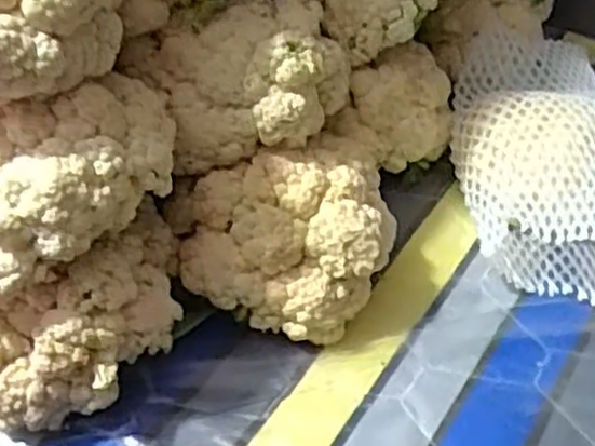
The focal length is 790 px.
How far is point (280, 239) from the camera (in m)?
0.563
